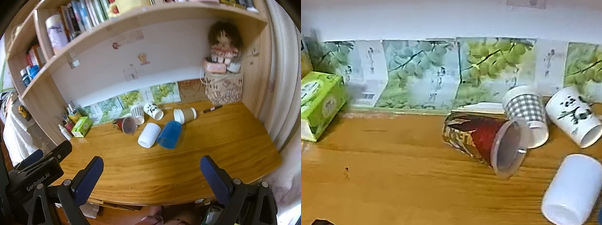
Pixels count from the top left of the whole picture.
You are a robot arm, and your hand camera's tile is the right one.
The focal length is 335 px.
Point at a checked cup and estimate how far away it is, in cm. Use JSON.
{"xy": [527, 115], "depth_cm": 50.5}
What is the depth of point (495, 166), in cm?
44.0
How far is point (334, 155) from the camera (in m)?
0.521
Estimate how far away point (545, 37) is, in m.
0.592
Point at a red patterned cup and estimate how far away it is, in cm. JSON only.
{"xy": [483, 139], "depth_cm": 45.0}
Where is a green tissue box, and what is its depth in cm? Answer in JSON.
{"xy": [311, 107], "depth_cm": 52.1}
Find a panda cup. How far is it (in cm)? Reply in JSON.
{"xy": [576, 117], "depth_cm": 50.2}
